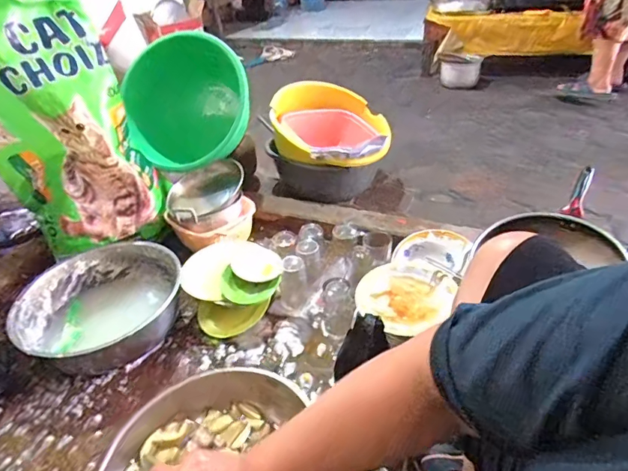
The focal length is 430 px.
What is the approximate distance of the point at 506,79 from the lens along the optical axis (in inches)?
90.05

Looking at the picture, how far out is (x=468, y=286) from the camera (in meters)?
0.554

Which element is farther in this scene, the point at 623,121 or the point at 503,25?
the point at 503,25

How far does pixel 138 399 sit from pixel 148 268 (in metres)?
0.384

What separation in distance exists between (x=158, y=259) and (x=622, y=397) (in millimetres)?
1099

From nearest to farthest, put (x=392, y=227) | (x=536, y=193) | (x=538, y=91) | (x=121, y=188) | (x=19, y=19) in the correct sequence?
(x=19, y=19) < (x=121, y=188) < (x=392, y=227) < (x=536, y=193) < (x=538, y=91)

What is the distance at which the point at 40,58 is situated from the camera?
3.199 feet

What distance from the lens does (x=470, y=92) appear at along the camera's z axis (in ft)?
7.284

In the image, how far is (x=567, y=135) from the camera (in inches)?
70.28

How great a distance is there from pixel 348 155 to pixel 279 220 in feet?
0.971

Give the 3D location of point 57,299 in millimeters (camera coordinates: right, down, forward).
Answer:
(-644, 161, 1078)

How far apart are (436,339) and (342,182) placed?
1306mm

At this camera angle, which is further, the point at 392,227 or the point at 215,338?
the point at 392,227

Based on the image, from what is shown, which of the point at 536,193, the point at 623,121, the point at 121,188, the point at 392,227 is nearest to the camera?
the point at 121,188

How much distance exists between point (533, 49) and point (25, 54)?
2292 millimetres

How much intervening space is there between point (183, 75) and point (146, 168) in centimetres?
51.5

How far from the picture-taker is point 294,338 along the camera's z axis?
40.41 inches

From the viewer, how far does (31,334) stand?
3.302 feet

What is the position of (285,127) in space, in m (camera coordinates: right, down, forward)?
(-0.088, -0.335, 1.339)

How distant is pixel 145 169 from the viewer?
1.223 meters

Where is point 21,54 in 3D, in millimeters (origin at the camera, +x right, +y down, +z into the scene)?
(-650, -402, 954)

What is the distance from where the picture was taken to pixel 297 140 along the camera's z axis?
1.361 meters

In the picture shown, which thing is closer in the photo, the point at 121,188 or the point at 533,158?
the point at 121,188
